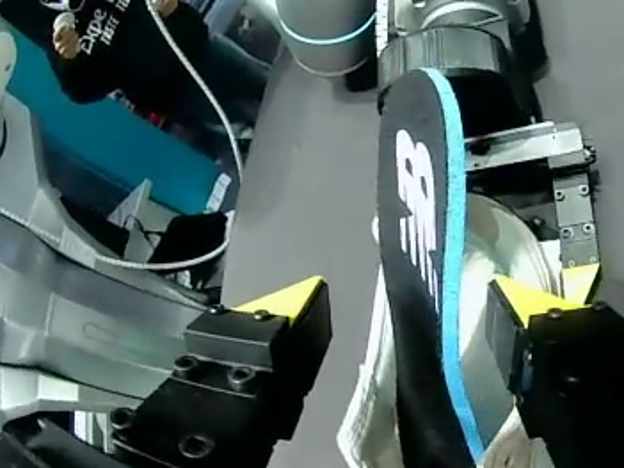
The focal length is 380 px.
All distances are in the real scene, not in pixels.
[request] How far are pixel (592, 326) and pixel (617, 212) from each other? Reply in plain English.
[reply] I get 15.6 centimeters.
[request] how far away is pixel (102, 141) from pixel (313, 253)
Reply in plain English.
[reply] Just about 227.0 centimeters.
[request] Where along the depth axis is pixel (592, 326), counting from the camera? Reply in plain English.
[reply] About 6.7 centimeters.
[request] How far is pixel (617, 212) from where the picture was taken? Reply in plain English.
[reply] Close to 16.9 centimeters.
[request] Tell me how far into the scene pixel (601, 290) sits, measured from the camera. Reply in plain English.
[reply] It's 16.8 centimeters away.
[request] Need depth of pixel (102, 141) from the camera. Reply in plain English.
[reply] About 210.7 centimeters from the camera.
